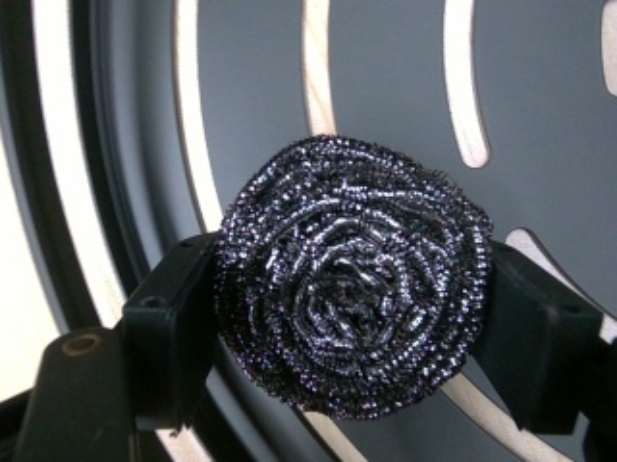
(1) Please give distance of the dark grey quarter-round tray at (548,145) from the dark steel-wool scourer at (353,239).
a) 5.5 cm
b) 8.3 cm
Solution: b
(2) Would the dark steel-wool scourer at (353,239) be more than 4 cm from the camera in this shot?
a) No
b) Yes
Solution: b
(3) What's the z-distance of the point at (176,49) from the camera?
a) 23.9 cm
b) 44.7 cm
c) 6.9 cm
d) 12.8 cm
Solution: d
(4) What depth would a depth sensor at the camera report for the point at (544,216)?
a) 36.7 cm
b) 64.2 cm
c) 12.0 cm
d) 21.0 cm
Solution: c
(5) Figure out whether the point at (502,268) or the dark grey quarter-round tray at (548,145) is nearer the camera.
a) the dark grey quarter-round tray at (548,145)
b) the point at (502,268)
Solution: b
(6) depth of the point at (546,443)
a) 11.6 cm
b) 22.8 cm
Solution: a
